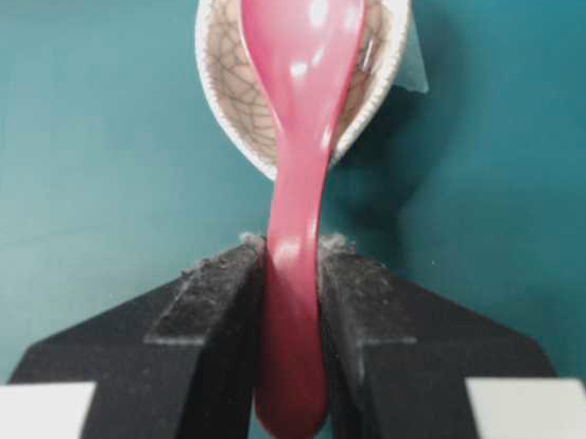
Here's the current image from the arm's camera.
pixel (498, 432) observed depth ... 7.1 centimeters.
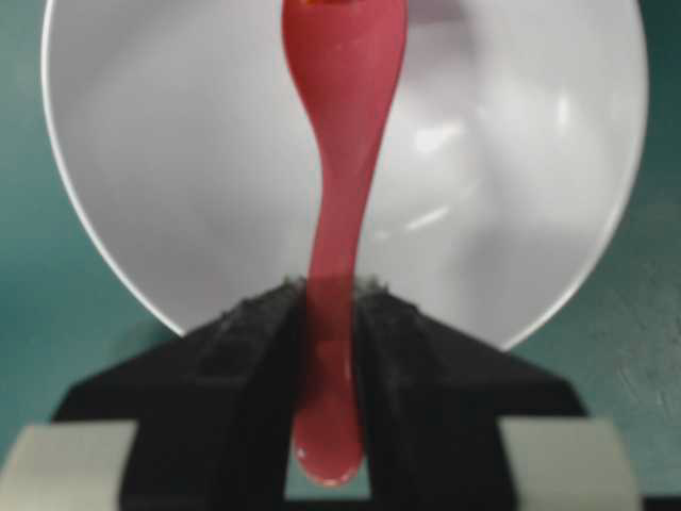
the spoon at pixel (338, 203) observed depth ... 16.0 centimeters.
